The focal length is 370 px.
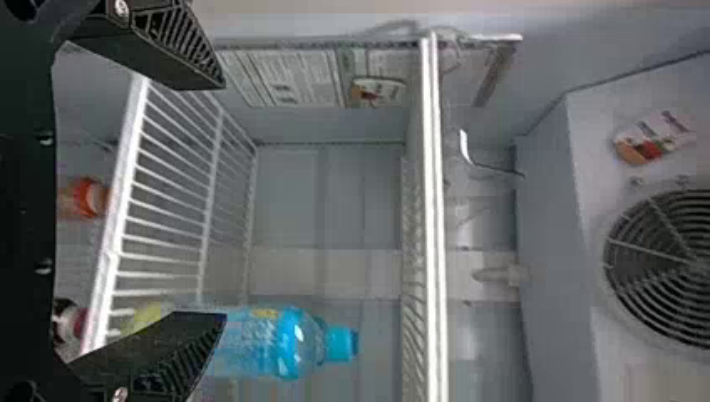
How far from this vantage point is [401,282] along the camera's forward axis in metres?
0.62

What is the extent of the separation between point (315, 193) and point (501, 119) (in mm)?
342

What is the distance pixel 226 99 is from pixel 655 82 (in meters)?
0.54

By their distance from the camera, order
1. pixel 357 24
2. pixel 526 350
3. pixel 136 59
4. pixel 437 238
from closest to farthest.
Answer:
1. pixel 136 59
2. pixel 437 238
3. pixel 357 24
4. pixel 526 350

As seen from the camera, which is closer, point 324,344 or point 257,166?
point 324,344

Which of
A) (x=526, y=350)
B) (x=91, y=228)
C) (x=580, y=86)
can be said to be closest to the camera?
(x=580, y=86)

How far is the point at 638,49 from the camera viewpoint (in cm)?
38.6

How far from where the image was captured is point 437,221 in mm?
300

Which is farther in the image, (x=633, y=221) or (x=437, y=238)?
(x=633, y=221)

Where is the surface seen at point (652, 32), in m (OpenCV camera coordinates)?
(0.292, -0.167, 0.361)

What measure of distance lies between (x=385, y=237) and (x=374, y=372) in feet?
0.76

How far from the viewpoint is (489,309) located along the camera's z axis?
0.61m

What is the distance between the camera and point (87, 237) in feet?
2.17

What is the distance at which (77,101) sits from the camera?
1.757ft

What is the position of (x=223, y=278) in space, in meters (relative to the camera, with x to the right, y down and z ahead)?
(-0.222, 0.129, 0.587)

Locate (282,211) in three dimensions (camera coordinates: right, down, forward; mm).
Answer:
(-146, 23, 675)

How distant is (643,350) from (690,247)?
0.395 ft

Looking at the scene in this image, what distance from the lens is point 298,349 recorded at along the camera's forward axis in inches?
12.60

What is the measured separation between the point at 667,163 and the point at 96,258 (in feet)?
2.88

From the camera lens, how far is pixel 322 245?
66.2cm

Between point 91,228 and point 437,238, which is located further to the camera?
point 91,228

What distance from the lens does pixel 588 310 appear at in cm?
41.7

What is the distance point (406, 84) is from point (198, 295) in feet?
1.26
